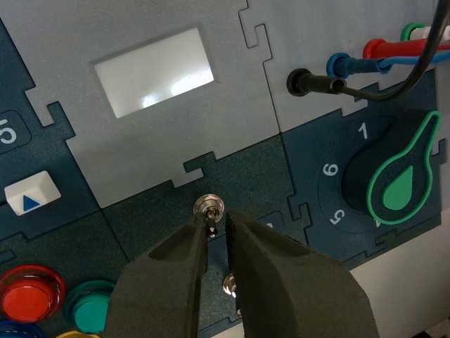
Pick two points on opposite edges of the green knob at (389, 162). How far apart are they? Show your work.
Physical span ~ 5.7 cm
Edges: (382, 223), (395, 122)
Apparent span = sqrt((395 - 382)**2 + (223 - 122)**2) = 102 px
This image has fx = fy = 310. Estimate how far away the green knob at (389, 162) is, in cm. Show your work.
Depth = focal length * physical span / apparent span = 310 * 5.7 / 102 = 17.3 cm
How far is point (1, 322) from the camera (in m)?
0.154
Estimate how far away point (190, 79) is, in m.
0.141
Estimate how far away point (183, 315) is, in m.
0.068
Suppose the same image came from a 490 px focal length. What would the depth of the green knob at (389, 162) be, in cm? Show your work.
Depth = focal length * physical span / apparent span = 490 * 5.7 / 102 = 27.4 cm
